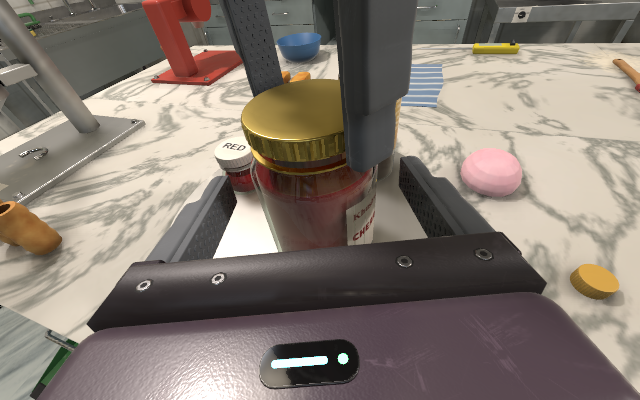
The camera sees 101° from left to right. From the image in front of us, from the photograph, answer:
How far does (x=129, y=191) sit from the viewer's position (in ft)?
1.47

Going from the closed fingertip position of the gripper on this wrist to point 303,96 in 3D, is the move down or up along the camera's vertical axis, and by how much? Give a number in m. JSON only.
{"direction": "up", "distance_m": 0.046}

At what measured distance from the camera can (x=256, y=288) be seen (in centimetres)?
6.8

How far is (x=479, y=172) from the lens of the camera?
0.36 meters

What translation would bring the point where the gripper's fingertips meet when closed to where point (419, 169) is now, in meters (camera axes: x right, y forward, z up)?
(0.055, -0.024, 0.004)

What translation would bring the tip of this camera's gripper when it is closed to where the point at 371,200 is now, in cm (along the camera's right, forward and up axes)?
(3.4, -0.1, -1.2)

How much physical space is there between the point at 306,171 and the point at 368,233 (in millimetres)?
76

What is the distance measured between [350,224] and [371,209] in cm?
2.1

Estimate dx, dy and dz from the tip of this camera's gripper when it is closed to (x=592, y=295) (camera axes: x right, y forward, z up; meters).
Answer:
(0.265, 0.092, -0.104)

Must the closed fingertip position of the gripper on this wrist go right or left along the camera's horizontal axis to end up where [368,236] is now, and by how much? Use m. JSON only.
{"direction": "right", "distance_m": 0.037}

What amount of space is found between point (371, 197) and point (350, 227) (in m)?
0.02

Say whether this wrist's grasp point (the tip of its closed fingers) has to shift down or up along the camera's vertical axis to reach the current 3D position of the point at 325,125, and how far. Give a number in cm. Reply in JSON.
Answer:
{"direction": "up", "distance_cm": 2.3}

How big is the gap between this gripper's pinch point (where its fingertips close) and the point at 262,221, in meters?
0.11

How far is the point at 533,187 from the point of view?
367 mm

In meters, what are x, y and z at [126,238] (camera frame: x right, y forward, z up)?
(-0.273, 0.373, -0.054)

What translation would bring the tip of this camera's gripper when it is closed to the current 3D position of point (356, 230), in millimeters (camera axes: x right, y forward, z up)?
(26, 3, -31)

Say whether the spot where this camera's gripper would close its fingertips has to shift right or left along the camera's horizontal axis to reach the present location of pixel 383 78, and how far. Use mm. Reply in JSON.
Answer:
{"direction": "right", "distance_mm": 23}

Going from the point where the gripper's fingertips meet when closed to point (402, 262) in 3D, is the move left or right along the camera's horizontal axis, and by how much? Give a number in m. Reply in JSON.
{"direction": "right", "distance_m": 0.025}

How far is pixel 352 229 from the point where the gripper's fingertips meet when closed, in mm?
38

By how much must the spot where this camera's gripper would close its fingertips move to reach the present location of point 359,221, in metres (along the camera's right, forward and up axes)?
(0.027, -0.001, -0.025)
